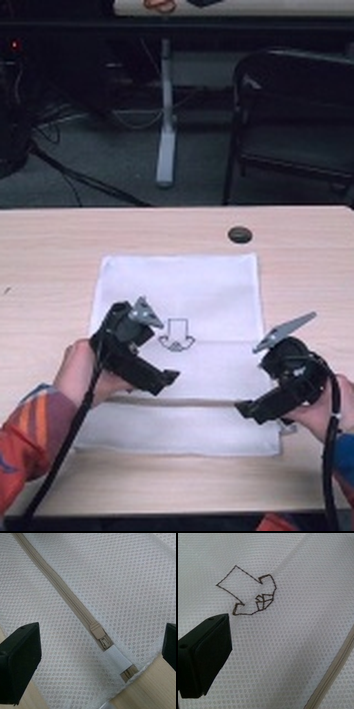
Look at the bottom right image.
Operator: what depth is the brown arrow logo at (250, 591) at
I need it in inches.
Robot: 7.4
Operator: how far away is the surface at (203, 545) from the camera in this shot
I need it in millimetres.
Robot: 217
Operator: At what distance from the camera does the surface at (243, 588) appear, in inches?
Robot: 7.5
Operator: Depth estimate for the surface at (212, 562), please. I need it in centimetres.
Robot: 20.7
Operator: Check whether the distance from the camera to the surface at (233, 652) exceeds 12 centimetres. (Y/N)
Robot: Y
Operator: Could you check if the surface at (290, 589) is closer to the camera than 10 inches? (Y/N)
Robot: Y
